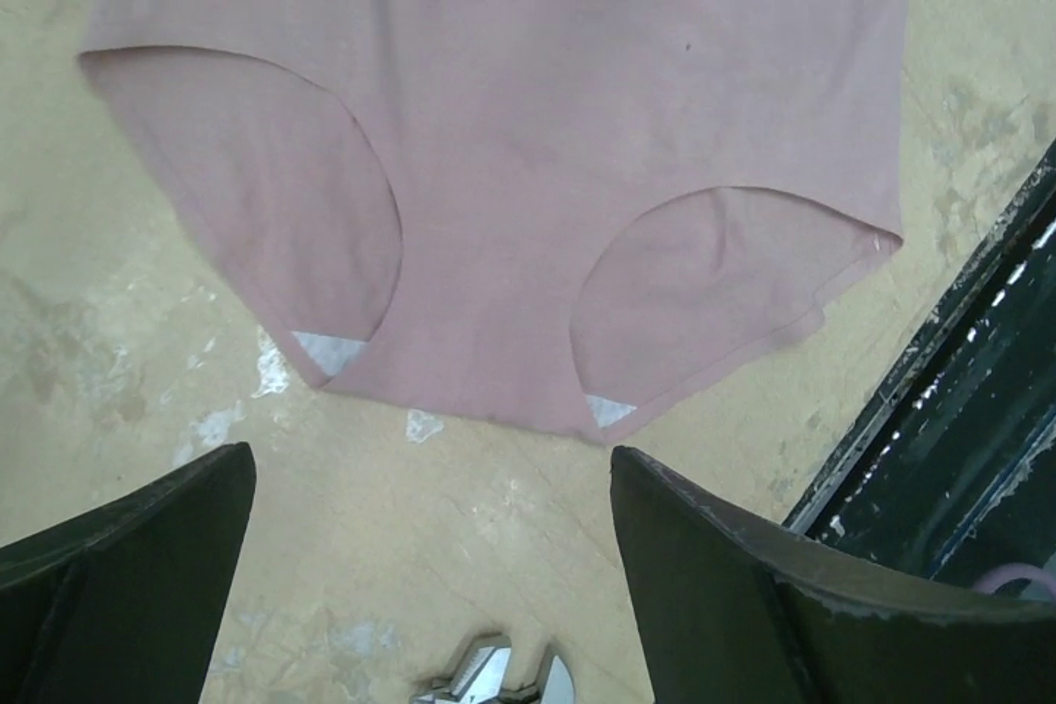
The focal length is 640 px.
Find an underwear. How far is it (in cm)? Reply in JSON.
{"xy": [533, 204], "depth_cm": 27.3}
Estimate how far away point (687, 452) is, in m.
0.300
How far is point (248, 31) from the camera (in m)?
0.252
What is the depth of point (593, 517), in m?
0.302
